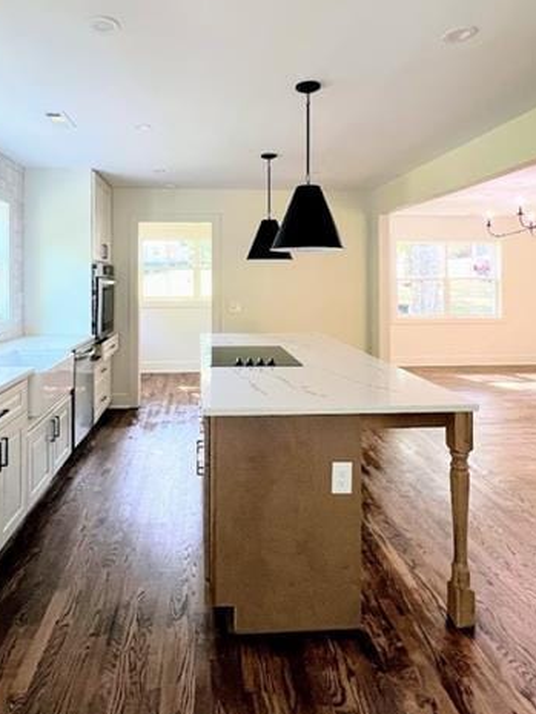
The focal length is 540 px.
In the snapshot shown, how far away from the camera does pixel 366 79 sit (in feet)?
8.59

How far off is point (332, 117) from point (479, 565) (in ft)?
8.57

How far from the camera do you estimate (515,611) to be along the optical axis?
262cm

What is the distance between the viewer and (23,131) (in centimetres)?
338

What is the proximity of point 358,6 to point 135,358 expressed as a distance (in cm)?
470

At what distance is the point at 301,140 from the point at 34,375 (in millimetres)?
2451

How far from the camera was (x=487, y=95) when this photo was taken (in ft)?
9.55

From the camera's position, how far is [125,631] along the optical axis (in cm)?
233

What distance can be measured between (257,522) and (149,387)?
507 cm

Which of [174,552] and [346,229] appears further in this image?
[346,229]

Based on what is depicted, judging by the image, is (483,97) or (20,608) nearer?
(20,608)

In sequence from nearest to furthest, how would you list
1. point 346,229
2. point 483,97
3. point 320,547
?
point 320,547, point 483,97, point 346,229

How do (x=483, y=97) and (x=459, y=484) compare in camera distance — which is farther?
(x=483, y=97)

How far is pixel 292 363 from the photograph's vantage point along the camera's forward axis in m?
3.29

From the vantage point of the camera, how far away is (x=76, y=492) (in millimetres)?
3699

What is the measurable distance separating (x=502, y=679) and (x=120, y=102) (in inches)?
124

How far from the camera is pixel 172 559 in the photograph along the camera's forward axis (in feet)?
9.49

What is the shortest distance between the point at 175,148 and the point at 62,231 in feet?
4.68

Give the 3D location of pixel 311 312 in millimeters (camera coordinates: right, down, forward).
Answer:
(493, -558, 6445)

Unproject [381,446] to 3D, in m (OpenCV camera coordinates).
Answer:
(0.96, 0.72, 4.94)

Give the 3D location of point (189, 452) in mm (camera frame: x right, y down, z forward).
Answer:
(-660, 753, 4603)

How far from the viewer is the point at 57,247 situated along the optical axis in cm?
468

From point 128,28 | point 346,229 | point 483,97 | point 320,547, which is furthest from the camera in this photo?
point 346,229
